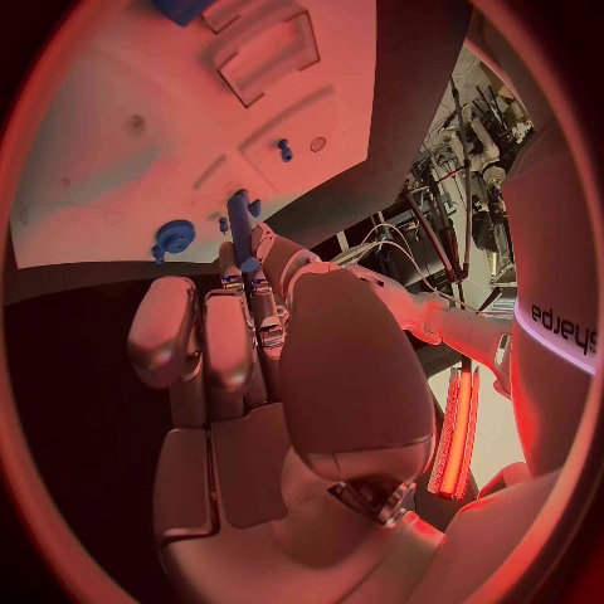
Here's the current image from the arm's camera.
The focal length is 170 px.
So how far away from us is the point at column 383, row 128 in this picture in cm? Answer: roughly 19.7 cm
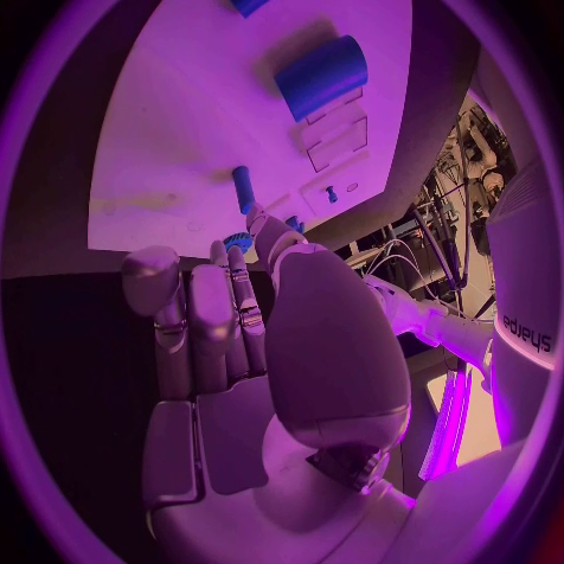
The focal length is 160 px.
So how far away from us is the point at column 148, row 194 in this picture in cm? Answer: roughly 12.8 cm
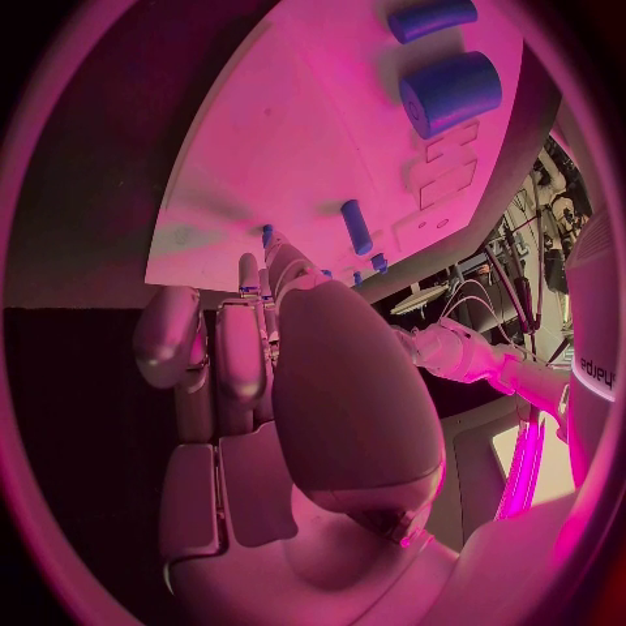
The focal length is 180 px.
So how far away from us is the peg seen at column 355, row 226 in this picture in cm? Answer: roughly 13.6 cm
